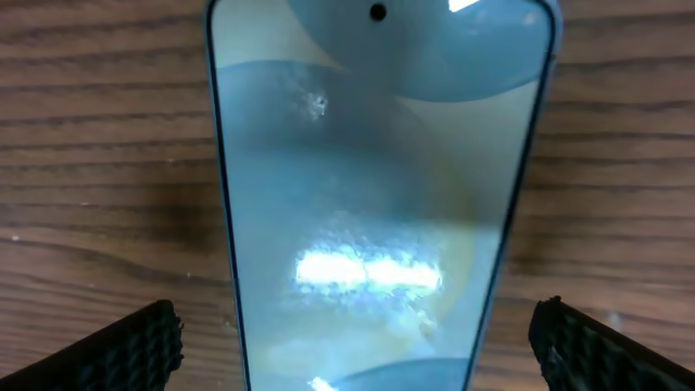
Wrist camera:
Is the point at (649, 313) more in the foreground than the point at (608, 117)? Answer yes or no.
No
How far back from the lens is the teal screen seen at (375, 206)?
It's roughly 93 mm from the lens.
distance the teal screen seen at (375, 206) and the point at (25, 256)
Roughly 116 mm in a straight line.
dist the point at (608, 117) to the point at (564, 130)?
It's about 11 mm.
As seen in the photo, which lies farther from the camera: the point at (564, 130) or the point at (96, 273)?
The point at (96, 273) is more distant.
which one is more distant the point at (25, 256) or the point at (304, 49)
The point at (25, 256) is further away.
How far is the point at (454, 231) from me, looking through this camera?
Somewhere near 96 mm.
